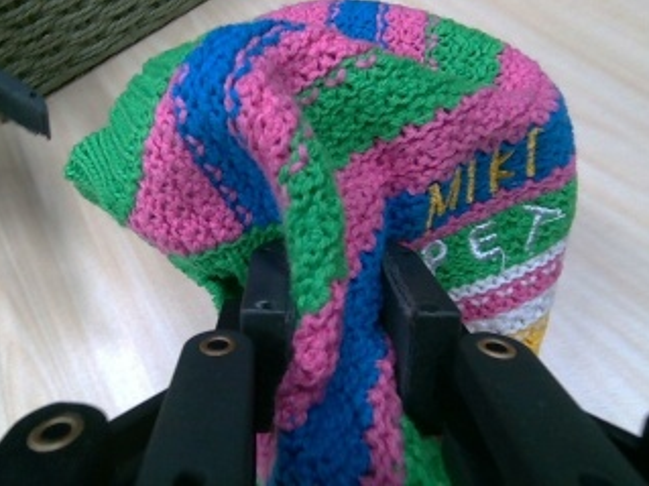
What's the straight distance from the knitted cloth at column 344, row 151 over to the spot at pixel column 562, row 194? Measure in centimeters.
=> 5.3
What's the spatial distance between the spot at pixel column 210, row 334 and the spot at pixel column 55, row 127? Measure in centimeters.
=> 28.6
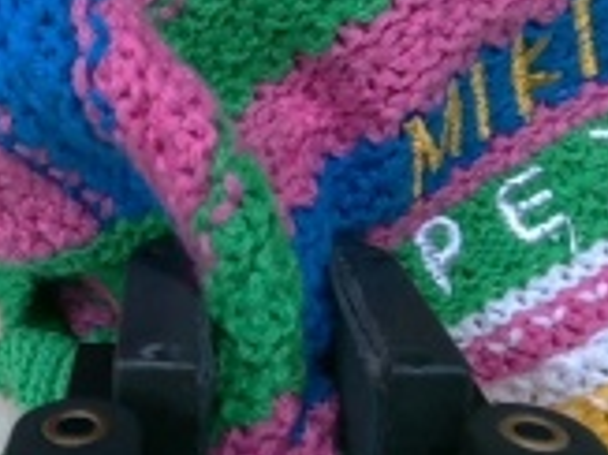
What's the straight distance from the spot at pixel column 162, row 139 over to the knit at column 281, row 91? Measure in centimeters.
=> 2.0
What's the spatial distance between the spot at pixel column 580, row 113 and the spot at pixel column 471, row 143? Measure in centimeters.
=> 1.2
